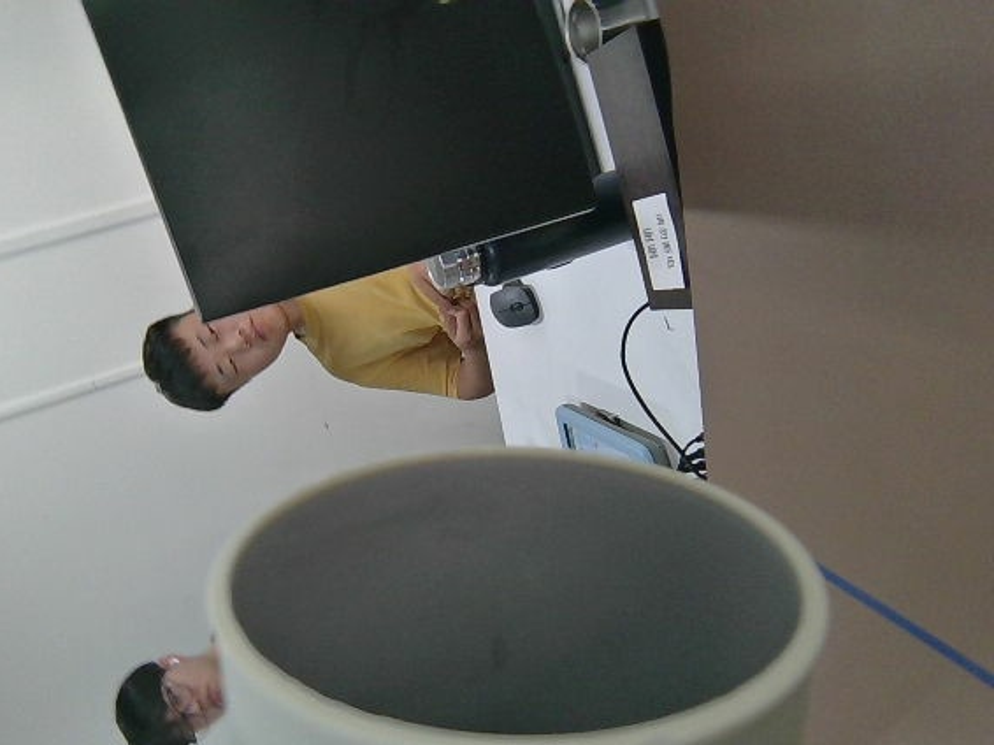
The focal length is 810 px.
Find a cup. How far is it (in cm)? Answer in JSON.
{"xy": [508, 645], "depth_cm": 14.2}
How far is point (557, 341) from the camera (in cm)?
110.2
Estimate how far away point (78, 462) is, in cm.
238.7
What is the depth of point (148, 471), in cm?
246.5
